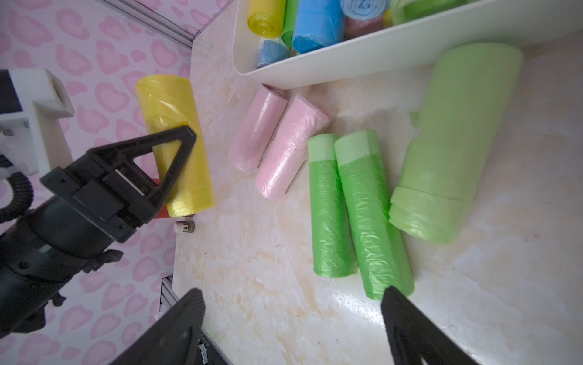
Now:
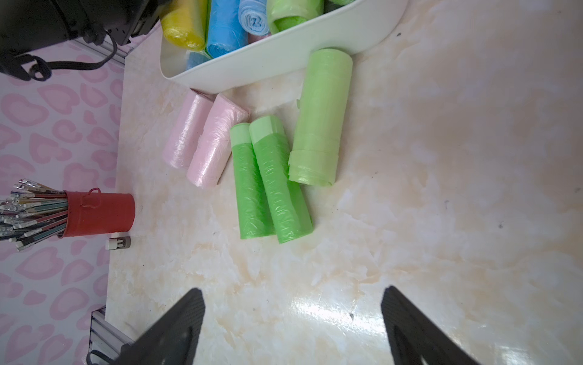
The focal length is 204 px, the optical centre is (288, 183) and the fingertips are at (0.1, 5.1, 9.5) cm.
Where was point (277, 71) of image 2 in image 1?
[383, 68]
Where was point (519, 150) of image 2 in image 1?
out of view
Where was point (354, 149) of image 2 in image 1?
[495, 192]
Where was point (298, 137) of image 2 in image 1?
[410, 171]
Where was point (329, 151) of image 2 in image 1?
[461, 198]
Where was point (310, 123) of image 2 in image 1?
[435, 157]
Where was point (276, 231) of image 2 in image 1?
[363, 279]
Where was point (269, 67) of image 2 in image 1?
[371, 63]
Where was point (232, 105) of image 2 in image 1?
[313, 110]
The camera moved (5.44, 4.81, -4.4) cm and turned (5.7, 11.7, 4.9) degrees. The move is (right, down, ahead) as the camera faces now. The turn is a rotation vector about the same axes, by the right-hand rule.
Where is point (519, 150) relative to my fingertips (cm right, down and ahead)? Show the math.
In image 1: out of view, so can't triangulate
Estimated depth ≈ 16.6 cm
Right of the camera ≈ 18.8 cm
Down from the camera ≈ -2.5 cm
From the fingertips = (right, down, depth) - fingertips = (18.8, -2.5, 16.6) - (0.1, 5.1, 9.5) = (18.7, -7.6, 7.1) cm
If I closed now, would that point be between the fingertips? no
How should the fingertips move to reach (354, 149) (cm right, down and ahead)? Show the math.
In image 1: (495, 192)
Lens distortion: small
Corrected for the turn = (495, 192) rotated by (-5.7, -11.7, -4.9) degrees = (426, 196)
Shift in x = 426 - 354 = 72 px
Pixels from centre = 426 - 288 = 138 px
Depth = (focal length × move right - pixels from centre × move ahead) / shift = (204 × 5.44 - 138 × (-4.4)) / 72 = (1109.76 - (-607.2)) / 72 = 1716.96 / 72 = 23.8 cm
Right of the camera ≈ 7.6 cm
Down from the camera ≈ -3.7 cm
From the fingertips = (right, down, depth) - fingertips = (7.6, -3.7, 23.8) - (0.1, 5.1, 9.5) = (7.5, -8.8, 14.3) cm
If I closed now, would that point be between the fingertips? no
